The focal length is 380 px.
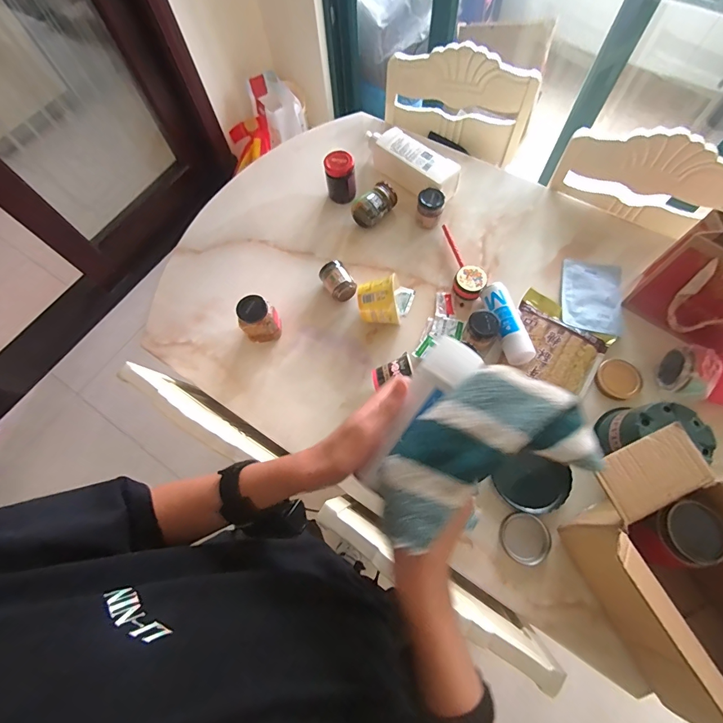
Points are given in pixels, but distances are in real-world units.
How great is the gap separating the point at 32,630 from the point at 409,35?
215.8 centimetres

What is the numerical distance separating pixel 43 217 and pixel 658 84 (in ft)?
9.186

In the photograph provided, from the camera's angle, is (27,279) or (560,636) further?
(27,279)

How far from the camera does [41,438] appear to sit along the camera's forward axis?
1499mm

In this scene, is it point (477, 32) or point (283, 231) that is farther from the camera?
point (477, 32)

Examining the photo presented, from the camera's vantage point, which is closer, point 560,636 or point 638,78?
point 560,636

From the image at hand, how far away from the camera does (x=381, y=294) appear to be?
70.7 centimetres

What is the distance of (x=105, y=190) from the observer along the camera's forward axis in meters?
1.589

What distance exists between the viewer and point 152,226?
1692 millimetres

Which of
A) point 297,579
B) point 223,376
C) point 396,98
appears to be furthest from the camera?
point 396,98

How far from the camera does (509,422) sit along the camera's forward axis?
316 millimetres

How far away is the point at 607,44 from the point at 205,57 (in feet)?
5.004

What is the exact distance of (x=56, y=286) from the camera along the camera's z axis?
5.464ft

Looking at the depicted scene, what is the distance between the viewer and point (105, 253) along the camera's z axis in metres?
1.604

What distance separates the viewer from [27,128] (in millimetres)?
1862

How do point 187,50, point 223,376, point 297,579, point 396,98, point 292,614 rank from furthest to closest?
point 187,50, point 396,98, point 223,376, point 297,579, point 292,614

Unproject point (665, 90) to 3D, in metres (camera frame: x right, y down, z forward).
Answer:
(1.477, -1.318, 1.841)

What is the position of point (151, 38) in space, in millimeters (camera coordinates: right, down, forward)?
(-826, -1274, 1491)

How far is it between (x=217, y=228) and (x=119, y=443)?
1193 millimetres

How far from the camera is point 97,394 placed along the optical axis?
157.4 cm

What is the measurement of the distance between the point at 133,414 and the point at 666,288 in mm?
1824

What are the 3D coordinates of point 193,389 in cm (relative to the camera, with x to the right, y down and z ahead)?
(-40.5, 6.9, 91.3)

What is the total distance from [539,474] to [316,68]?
189.5 cm
